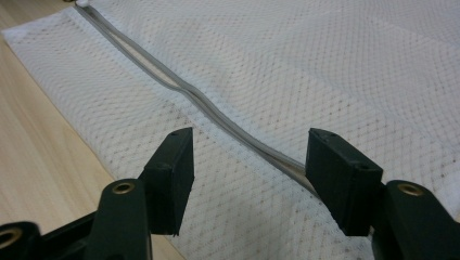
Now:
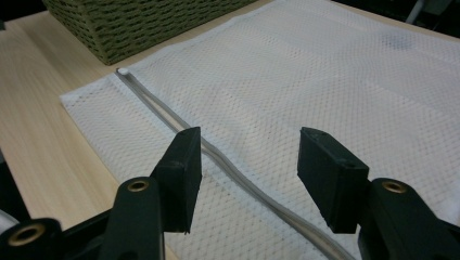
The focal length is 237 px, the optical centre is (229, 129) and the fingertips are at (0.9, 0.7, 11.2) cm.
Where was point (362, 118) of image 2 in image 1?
[369, 56]
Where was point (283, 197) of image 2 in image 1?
[274, 140]
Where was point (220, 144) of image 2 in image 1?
[198, 82]
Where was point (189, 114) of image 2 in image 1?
[162, 50]
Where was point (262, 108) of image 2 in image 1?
[250, 44]
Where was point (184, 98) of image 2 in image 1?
[157, 33]
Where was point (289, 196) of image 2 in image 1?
[281, 138]
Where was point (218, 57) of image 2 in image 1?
out of view
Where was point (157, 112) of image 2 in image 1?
[125, 50]
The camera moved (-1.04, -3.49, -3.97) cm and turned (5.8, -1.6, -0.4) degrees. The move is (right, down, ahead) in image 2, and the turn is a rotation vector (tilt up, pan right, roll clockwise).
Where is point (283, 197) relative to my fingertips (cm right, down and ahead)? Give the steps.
Same point in image 1: (274, 140)
Lens distortion: small
With the camera's turn undone = (274, 140) rotated by (-5.8, 1.6, 0.4) degrees = (281, 165)
Shift in y = 165 − 197 = -32 px
Pixels from centre = 165 − 129 = 36 px
Depth = (focal length × move down − pixels from centre × move ahead) / shift = (237 × (-3.49) − 36 × (-3.97)) / (-32) = (-827.13 − (-142.92)) / (-32) = -684.21 / (-32) = 21.4 cm
Right of the camera = (x − centre x) × depth / focal length = (283 − 229) × 21.4 / 237 = 4.9 cm
Down from the camera = (y − centre y) × depth / focal length = (197 − 129) × 21.4 / 237 = 6.1 cm
Offset = (right, down, depth) − fingertips = (4.9, 6.1, 21.4) − (0.9, 0.7, 11.2) = (4.0, 5.4, 10.2) cm
Would closing now pinch that exact spot? no
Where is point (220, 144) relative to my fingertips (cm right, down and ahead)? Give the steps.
Same point in image 1: (198, 82)
Lens distortion: small
With the camera's turn undone = (198, 82) rotated by (-5.8, 1.6, 0.4) degrees = (205, 106)
Shift in y = 106 − 144 = -38 px
Pixels from centre = 106 − 129 = -23 px
Depth = (focal length × move down − pixels from centre × move ahead) / shift = (237 × (-3.49) − (-23) × (-3.97)) / (-38) = (-827.13 − 91.31) / (-38) = -918.44 / (-38) = 24.2 cm
Right of the camera = (x − centre x) × depth / focal length = (220 − 229) × 24.2 / 237 = -0.9 cm
Down from the camera = (y − centre y) × depth / focal length = (144 − 129) × 24.2 / 237 = 1.5 cm
Offset = (right, down, depth) − fingertips = (-0.9, 1.5, 24.2) − (0.9, 0.7, 11.2) = (-1.8, 0.8, 13.0) cm
Would closing now pinch that exact spot? no
